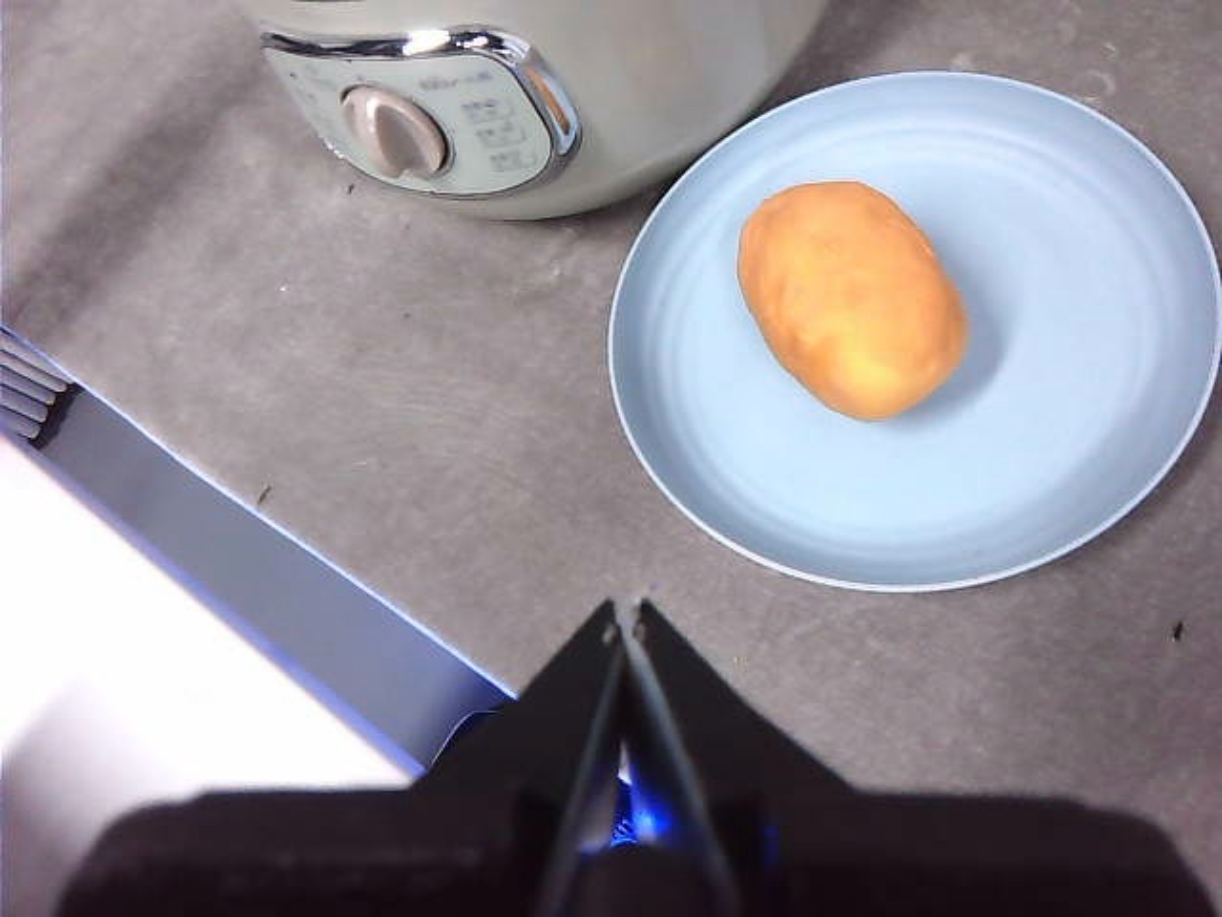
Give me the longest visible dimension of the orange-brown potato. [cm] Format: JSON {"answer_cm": 8.6}
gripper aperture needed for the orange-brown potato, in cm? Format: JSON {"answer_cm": 5.9}
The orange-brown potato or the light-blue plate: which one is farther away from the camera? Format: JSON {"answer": "light-blue plate"}
